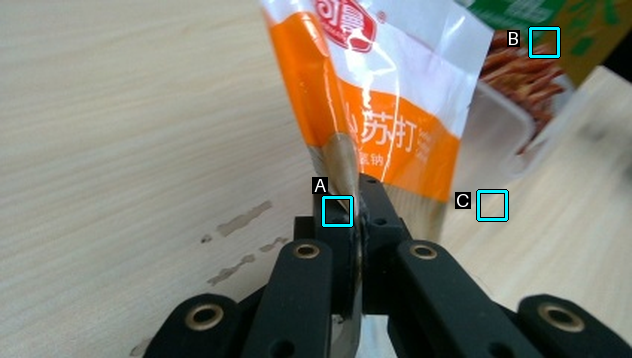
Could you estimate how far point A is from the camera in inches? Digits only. 3.5
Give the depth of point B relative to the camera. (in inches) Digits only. 8.9
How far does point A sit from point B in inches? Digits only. 9.2
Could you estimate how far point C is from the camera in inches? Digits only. 10.6
